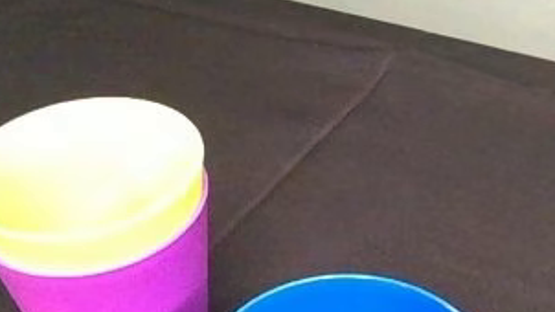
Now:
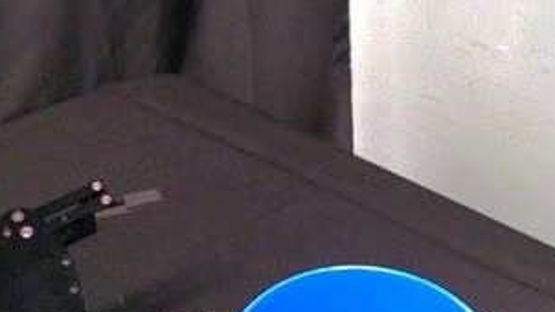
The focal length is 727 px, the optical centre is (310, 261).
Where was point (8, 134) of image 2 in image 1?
out of view
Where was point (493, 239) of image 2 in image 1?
[251, 6]
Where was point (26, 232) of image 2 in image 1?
out of view
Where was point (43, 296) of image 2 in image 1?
out of view
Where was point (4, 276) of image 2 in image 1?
out of view
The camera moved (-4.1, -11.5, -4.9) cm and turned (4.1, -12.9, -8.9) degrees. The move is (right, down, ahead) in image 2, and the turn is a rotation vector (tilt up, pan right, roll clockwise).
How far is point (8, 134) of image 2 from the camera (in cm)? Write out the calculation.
In image 1: out of view, so can't triangulate
Depth ≈ 71.3 cm
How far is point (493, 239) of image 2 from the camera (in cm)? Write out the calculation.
In image 1: (251, 6)
Lens distortion: small
Corrected for the turn = (251, 6) rotated by (-4.1, 12.9, 8.9) degrees = (450, 67)
Parallax in y = 67 − 239 = -172 px
Pixels from centre = 67 − 261 = -194 px
Depth = (focal length × move down − pixels from centre × move ahead) / parallax = (727 × (-11.5) − (-194) × (-4.9)) / (-172) = (-8360.5 − 950.6) / (-172) = -9311.1 / (-172) = 54.1 cm
